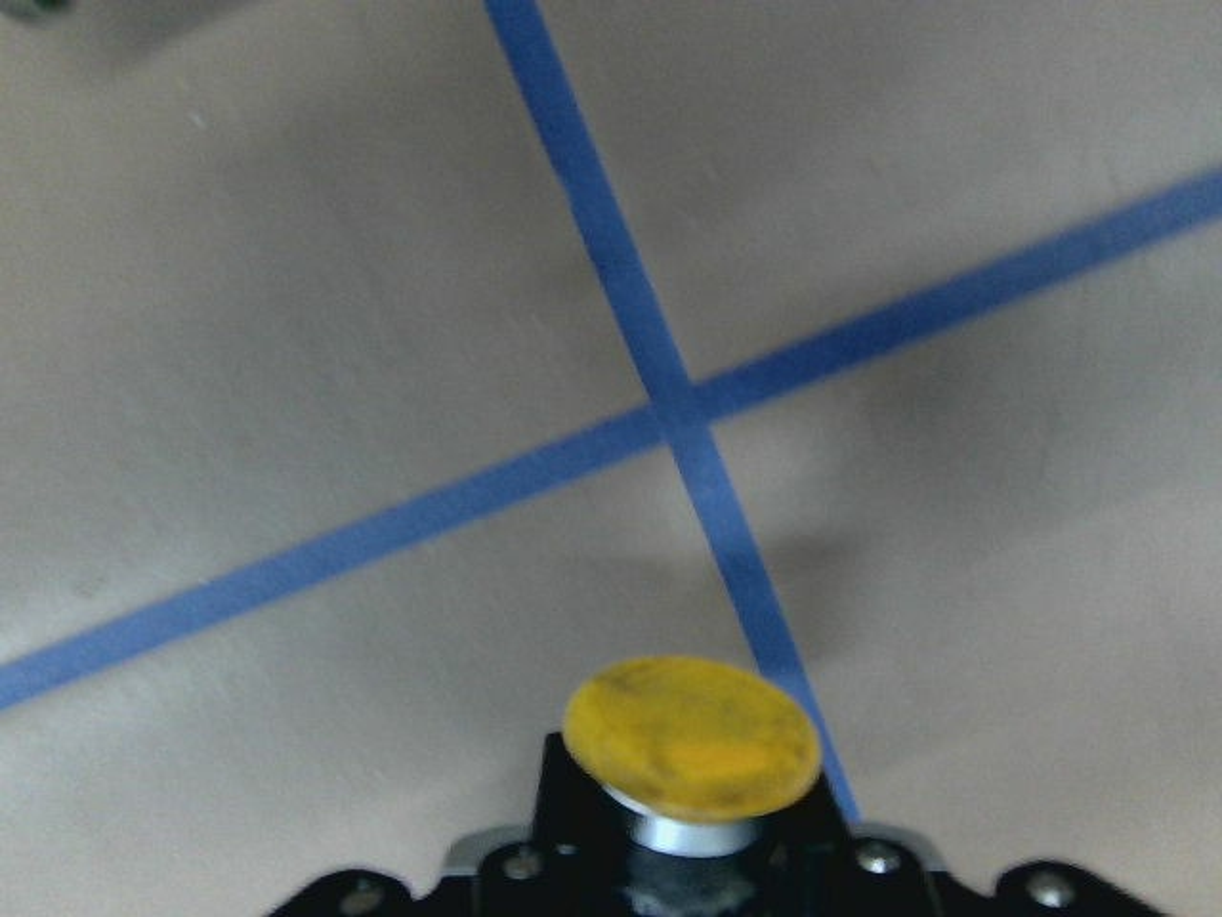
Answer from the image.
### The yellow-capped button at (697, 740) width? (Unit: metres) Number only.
0.039

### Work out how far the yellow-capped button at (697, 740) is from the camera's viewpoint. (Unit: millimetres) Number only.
134

